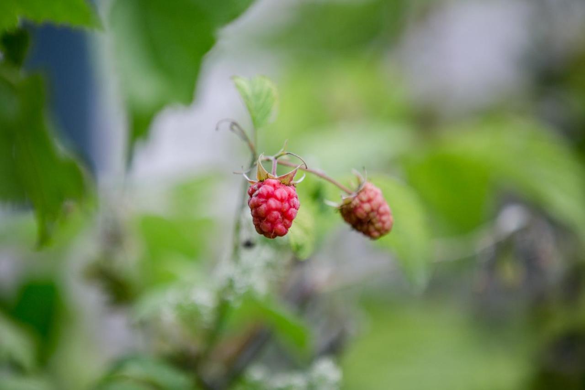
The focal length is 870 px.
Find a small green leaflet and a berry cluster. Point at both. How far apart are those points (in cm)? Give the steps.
Small green leaflet: pixel (258, 98), depth ≈ 27.1 cm
Berry cluster: pixel (286, 203), depth ≈ 24.8 cm
Offset in the image plane ≈ 3.4 cm
Depth offset = 27.1 − 24.8 = 2.3 cm
Straight-line distance = √(offset in the image plane² + depth offset²) = √(3.4² + 2.3²) = 4.1 cm
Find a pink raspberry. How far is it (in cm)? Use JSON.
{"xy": [273, 206], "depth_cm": 24.5}
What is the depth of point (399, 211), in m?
0.33
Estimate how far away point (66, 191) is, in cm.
34.9
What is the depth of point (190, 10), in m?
0.31
